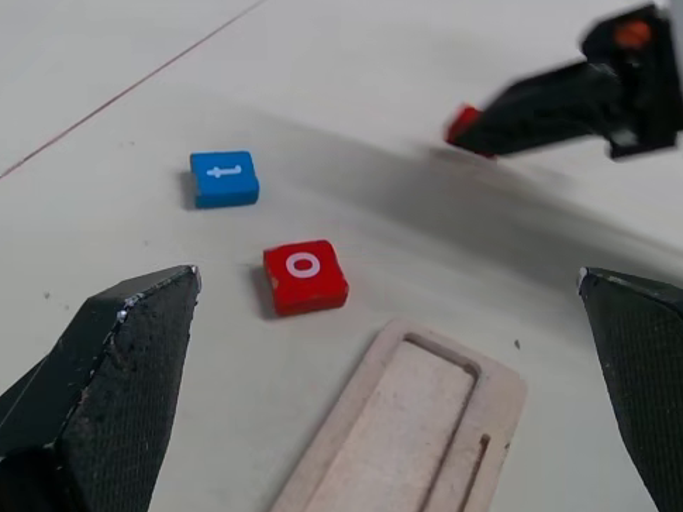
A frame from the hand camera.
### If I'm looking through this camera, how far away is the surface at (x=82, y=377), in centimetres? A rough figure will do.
Approx. 6 centimetres.

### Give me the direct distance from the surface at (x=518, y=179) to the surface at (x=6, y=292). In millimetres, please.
Approx. 241 millimetres.

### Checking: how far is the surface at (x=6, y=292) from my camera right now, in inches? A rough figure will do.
Approx. 8 inches.

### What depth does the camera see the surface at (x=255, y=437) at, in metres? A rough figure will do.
Approx. 0.18 metres.

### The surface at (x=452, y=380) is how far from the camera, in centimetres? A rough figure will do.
Approx. 21 centimetres.

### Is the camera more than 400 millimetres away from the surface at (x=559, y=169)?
No.

